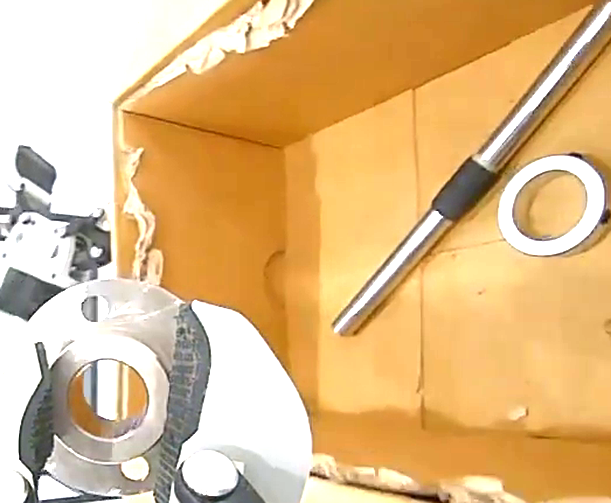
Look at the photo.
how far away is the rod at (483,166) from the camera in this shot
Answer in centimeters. 36 cm
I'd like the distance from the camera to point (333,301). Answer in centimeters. 44 cm
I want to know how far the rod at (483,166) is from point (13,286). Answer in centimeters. 36 cm
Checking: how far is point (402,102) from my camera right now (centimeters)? 41 cm
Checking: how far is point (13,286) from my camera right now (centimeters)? 44 cm
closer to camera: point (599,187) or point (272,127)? point (599,187)
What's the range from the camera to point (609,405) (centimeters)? 31 cm
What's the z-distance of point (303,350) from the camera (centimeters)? 45 cm
